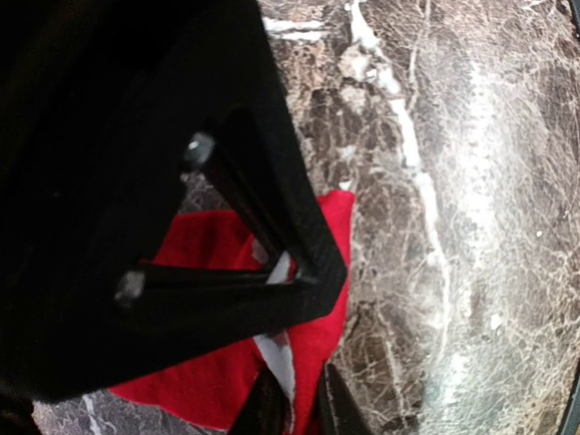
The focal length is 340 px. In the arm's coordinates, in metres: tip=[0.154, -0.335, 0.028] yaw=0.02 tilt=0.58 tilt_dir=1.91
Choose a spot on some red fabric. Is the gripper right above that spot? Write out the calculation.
Red fabric: at (205, 390)
Where the gripper would land: (298, 375)
Error right in the picture ≈ -0.035 m
Error up in the picture ≈ -0.014 m
Picture right, in the arm's axes = (cos(yaw), sin(yaw)) = (cos(0.02), sin(0.02)) = (1.000, 0.020)
Picture up, in the arm's axes = (-sin(yaw), cos(yaw)) = (-0.020, 1.000)
Move = error right × picture right + error up × picture up = -0.035 × (1.000, 0.020) + (-0.014) × (-0.020, 1.000) = (-0.035, -0.015) m
Target = tip + move = (0.154, -0.335) + (-0.035, -0.015) = (0.119, -0.350) m
Length of the move = √((-0.035)² + (-0.015)²) = 0.038 m
Lined up (within 0.02 m)? 0.038 ≥ 0.02, so no
